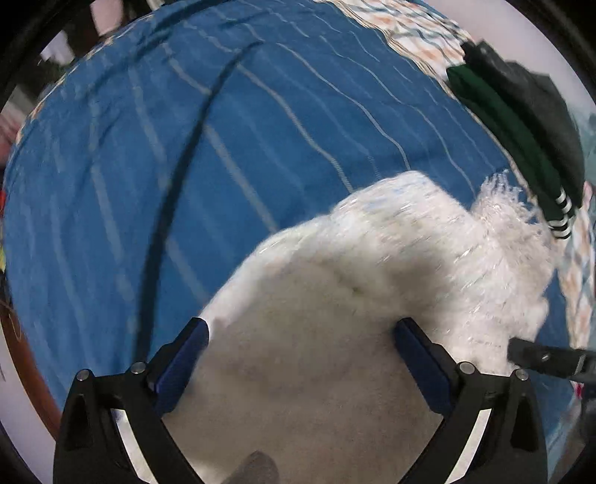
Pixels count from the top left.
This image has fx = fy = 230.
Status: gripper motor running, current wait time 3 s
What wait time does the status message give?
3 s
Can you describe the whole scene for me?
A bulky off-white, fuzzy cloth item lies on blue fabric with pale stripes, with black gripper fingers in front of it. Folded dark green and dark grey cloth items sit near the upper right, beside a pale patterned fabric. The view is rounded at the edges, as if through a wide-angle lens.
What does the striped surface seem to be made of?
It seems to be made of woven fabric.
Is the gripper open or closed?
The gripper looks open, with its two fingers spread apart.
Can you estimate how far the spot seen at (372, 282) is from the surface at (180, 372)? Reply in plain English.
Somewhere around 3.7 inches.
